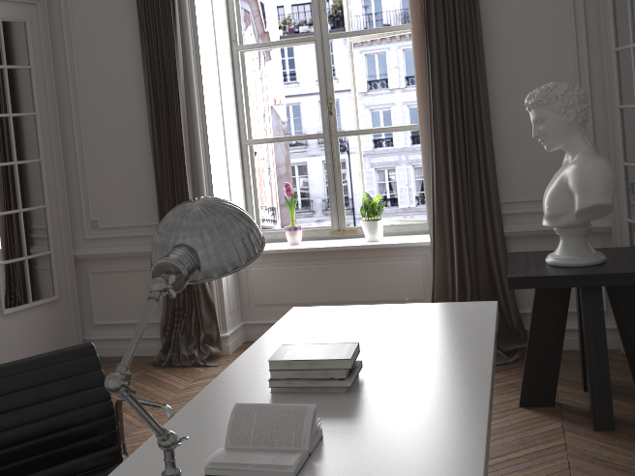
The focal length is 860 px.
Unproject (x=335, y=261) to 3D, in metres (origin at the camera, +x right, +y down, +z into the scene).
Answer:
(0.13, 0.17, 6.27)

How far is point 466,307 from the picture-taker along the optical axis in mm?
3665

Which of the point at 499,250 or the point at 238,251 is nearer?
the point at 238,251

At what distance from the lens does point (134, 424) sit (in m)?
4.81

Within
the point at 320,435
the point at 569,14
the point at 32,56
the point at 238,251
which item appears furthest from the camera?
the point at 32,56

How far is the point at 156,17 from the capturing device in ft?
19.1

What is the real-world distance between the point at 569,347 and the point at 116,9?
384 cm

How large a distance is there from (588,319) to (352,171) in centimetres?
529

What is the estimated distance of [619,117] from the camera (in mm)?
5104

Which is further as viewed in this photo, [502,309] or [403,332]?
[502,309]

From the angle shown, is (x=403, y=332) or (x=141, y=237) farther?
(x=141, y=237)

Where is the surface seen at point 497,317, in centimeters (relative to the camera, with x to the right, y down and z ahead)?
(71, 31, 350)

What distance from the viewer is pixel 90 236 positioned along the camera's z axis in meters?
6.27

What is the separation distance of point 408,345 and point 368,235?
316 cm

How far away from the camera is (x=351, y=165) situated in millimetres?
9357

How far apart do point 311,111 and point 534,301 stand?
5.22m

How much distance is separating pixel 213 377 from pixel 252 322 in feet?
2.99

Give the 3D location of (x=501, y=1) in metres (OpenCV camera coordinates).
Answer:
(1.16, -1.50, 5.42)

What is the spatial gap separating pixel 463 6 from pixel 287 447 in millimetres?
3875

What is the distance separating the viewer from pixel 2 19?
18.5ft

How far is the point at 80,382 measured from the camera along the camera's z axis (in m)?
2.73

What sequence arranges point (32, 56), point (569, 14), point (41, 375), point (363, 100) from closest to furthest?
point (41, 375), point (569, 14), point (32, 56), point (363, 100)

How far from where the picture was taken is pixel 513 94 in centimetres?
549
